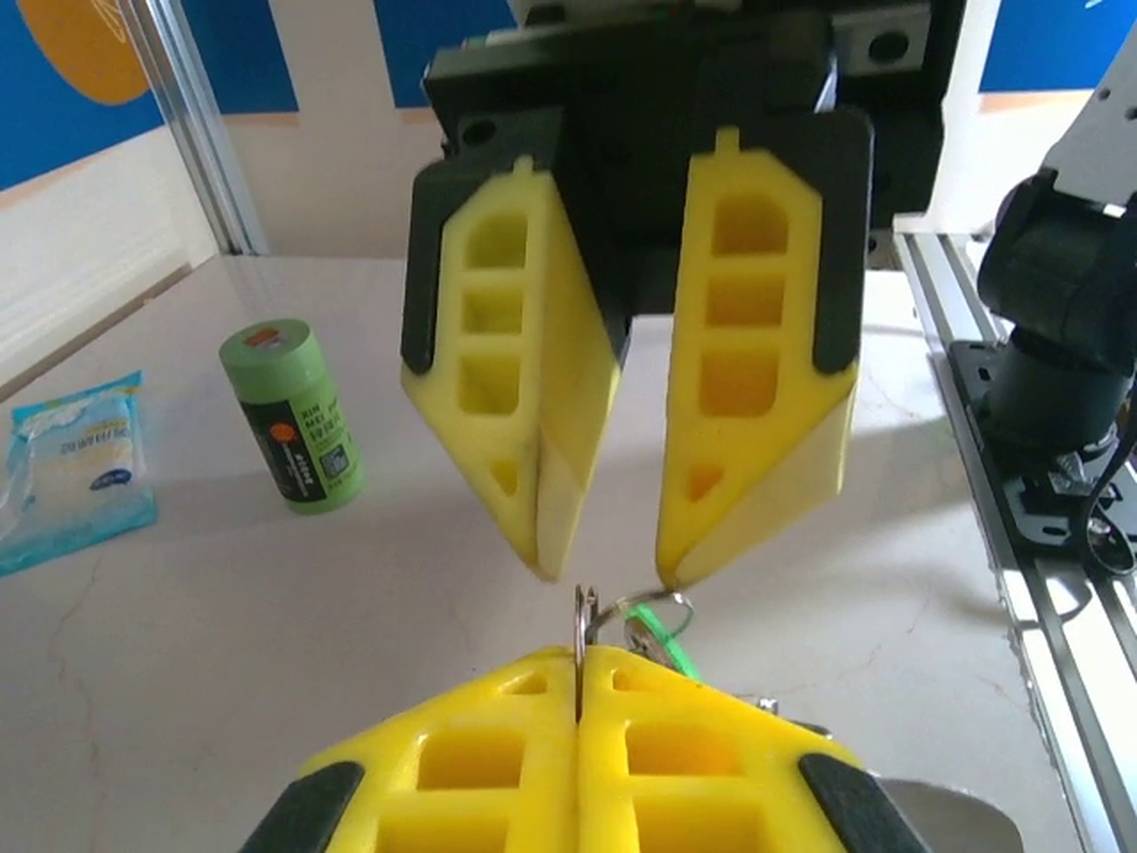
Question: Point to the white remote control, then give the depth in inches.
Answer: I can't tell, because I don't see any white remote control.

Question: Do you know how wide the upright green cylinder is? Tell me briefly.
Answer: 1.9 inches, roughly.

